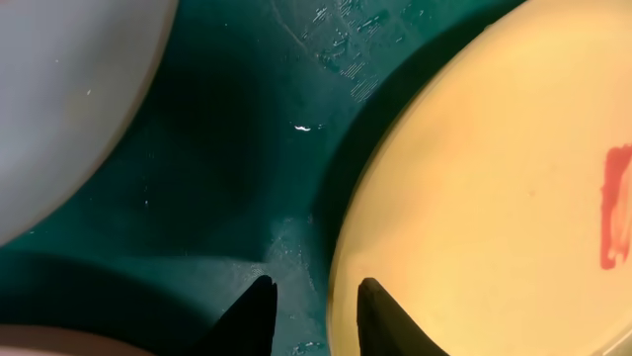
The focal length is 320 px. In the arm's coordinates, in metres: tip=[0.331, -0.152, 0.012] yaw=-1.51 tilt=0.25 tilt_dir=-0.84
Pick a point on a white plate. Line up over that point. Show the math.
White plate: at (82, 45)
Going straight down, the gripper lands at: (305, 263)
Offset right in the image ≈ -0.054 m
Offset up in the image ≈ 0.067 m
Image right, in the arm's axes = (cos(yaw), sin(yaw)) = (cos(-1.51), sin(-1.51)) = (0.061, -0.998)
Image up, in the arm's axes = (-sin(yaw), cos(yaw)) = (0.998, 0.061)
Move = offset right × image right + offset up × image up = -0.054 × (0.061, -0.998) + 0.067 × (0.998, 0.061) = (0.064, 0.058) m
Target = tip + move = (0.331, -0.152) + (0.064, 0.058) = (0.395, -0.094) m
Length of the move = √(0.064² + 0.058²) = 0.086 m
Already lined up (within 0.02 m)? 0.086 ≥ 0.02, so no
